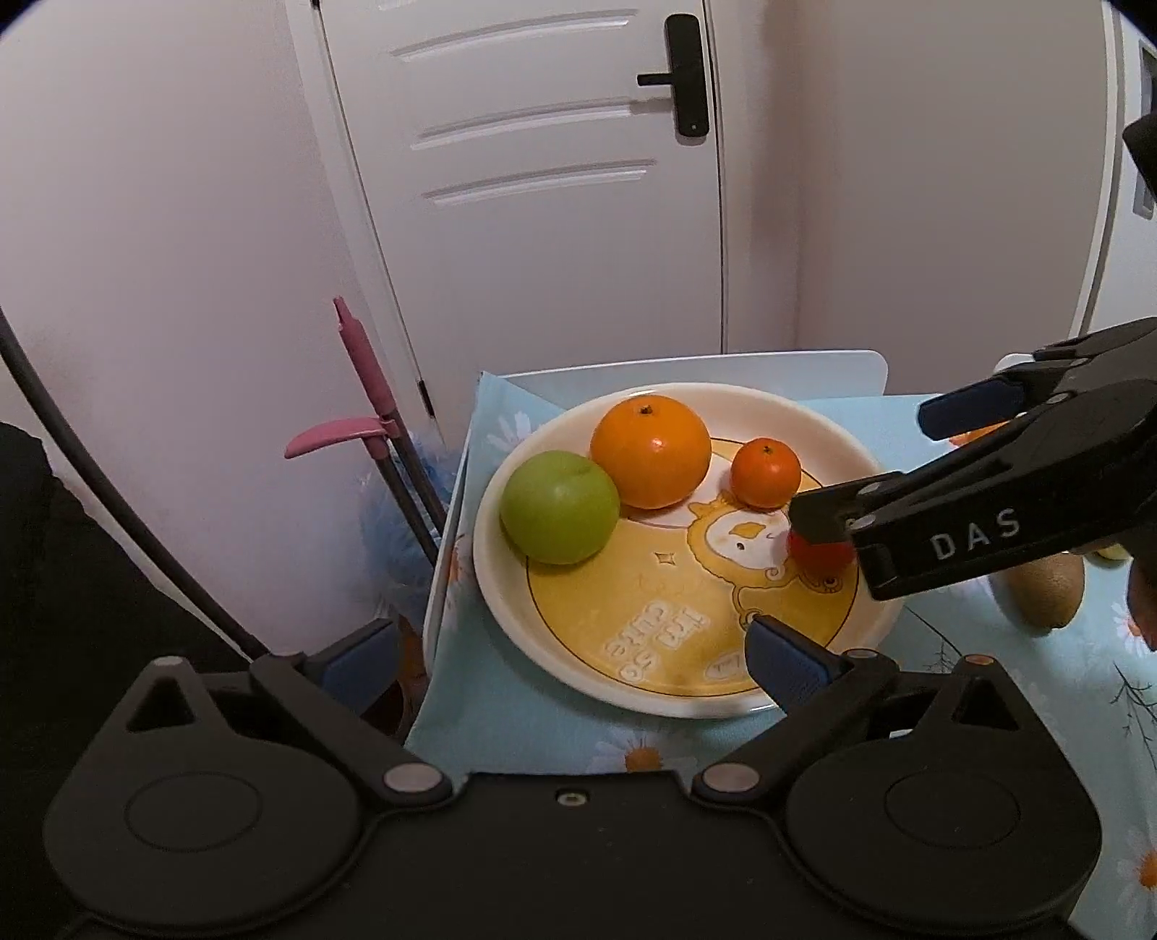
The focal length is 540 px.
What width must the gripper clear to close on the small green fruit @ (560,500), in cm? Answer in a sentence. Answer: Side to side, the width of the small green fruit @ (560,500) is about 5.2 cm.
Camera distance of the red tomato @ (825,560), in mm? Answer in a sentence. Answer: The range from the camera to the red tomato @ (825,560) is 221 mm.
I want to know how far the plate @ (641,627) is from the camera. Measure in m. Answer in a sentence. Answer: The plate @ (641,627) sits 0.231 m from the camera.
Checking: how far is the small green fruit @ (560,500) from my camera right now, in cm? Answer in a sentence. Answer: Seen from the camera, the small green fruit @ (560,500) lies at a depth of 23.1 cm.
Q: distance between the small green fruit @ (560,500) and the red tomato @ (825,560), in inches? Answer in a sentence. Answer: A straight line from the small green fruit @ (560,500) to the red tomato @ (825,560) would be 4.7 in long.
